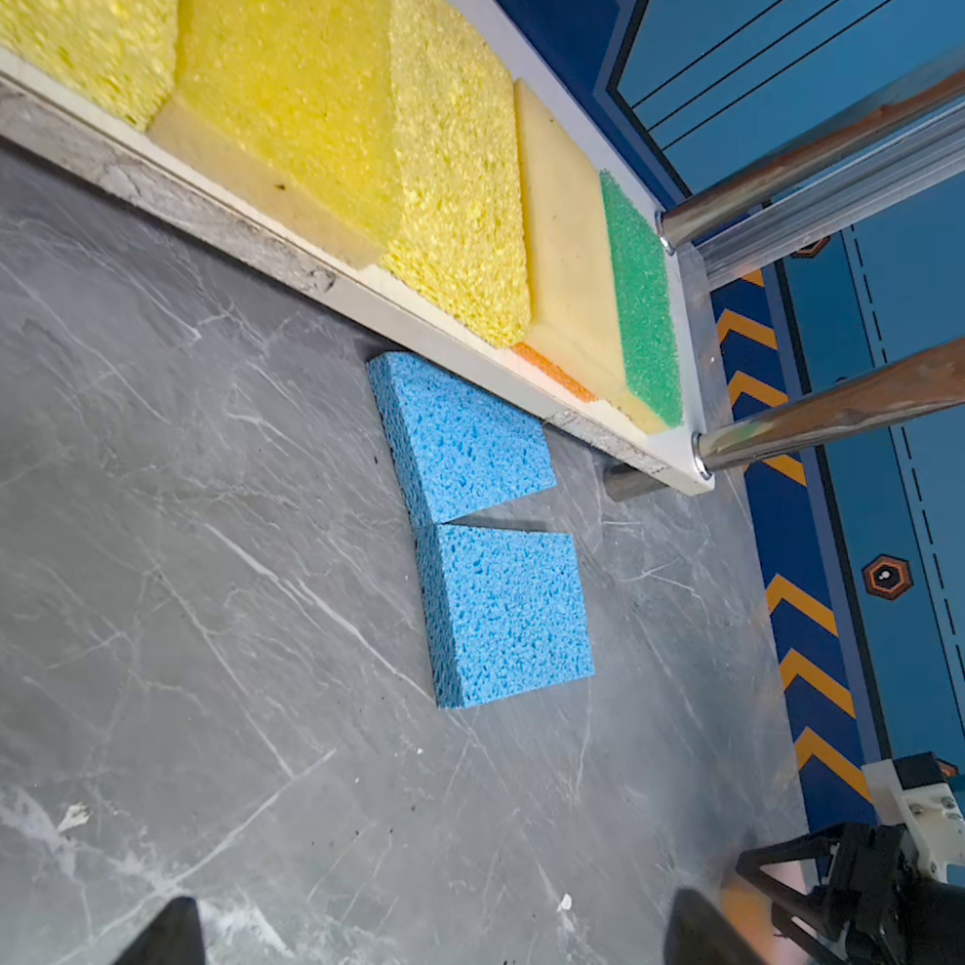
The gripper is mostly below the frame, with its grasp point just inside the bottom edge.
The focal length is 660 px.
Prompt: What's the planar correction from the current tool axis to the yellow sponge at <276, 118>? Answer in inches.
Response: The in-plane displacement from the gripper axis to the yellow sponge at <276, 118> amounts to 1.5 inches to the left and 4.2 inches up.

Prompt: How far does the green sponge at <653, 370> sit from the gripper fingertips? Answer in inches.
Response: From the fingertips, the distance to the green sponge at <653, 370> comes to 11.9 inches.

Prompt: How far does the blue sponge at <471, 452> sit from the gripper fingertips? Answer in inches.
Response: From the fingertips, the distance to the blue sponge at <471, 452> comes to 10.0 inches.

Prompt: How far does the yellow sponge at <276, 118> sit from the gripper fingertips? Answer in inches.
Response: From the fingertips, the distance to the yellow sponge at <276, 118> comes to 6.9 inches.

